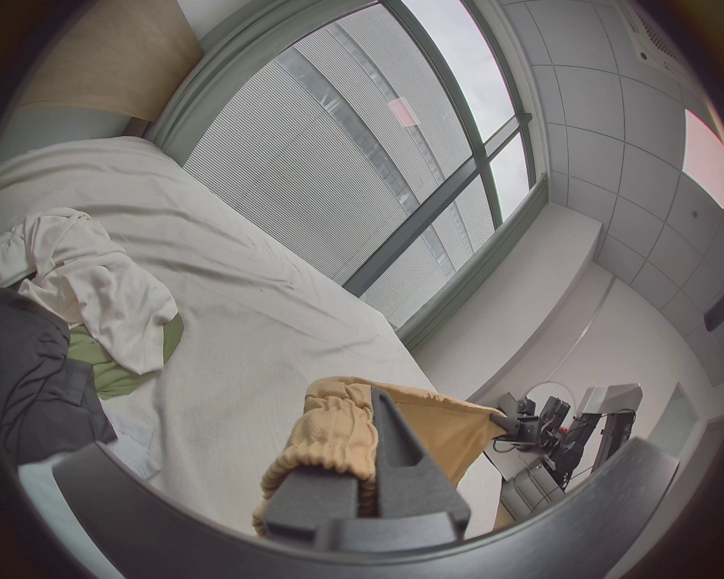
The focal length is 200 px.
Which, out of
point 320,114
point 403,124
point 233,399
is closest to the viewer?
point 233,399

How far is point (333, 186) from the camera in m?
1.09

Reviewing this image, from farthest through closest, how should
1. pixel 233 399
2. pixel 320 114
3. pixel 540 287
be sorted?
pixel 540 287
pixel 320 114
pixel 233 399

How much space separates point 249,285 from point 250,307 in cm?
9.1

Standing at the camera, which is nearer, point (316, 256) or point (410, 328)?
point (316, 256)

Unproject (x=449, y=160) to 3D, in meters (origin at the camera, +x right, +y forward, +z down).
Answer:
(0.700, 1.301, -1.030)

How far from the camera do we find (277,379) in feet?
1.09

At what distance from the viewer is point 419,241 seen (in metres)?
1.48

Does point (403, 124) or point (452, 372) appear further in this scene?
point (452, 372)

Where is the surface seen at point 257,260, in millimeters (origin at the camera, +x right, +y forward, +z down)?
(-363, 631, -103)

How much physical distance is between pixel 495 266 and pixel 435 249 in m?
0.90

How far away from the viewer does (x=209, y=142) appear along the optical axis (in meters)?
0.67

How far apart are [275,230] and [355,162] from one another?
0.64 m

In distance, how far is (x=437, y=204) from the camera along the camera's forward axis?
1.36m

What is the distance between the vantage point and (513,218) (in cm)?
167.3

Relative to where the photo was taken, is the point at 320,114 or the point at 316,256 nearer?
the point at 320,114

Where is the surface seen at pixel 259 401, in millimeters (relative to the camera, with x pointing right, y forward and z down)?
(-164, 265, 178)

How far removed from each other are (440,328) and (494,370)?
700 millimetres

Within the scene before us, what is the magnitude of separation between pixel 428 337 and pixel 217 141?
7.704 feet

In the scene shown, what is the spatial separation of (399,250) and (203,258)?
124.8 cm

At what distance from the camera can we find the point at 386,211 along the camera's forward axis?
1.34 m

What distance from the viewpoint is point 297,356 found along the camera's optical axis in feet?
1.40

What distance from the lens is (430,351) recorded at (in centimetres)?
197.9
